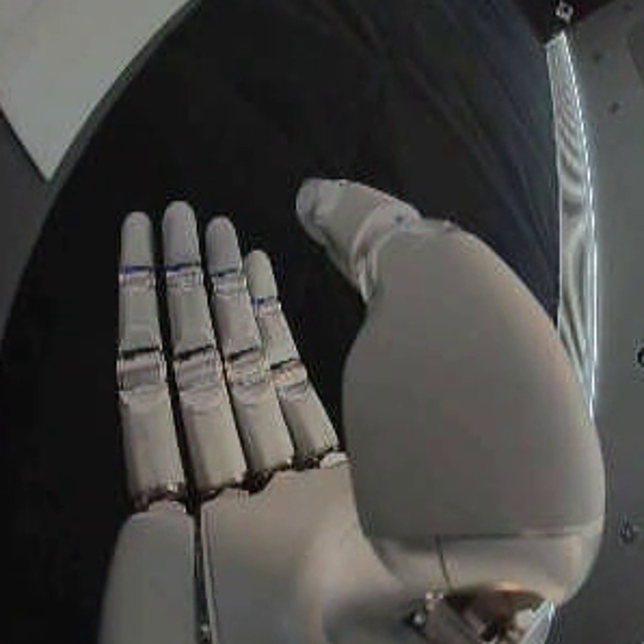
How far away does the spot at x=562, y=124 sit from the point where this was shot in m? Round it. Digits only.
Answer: 1.6
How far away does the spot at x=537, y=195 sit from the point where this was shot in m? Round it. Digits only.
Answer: 1.3
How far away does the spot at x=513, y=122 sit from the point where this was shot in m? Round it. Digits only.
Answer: 1.2
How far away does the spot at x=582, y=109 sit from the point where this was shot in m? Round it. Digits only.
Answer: 1.4
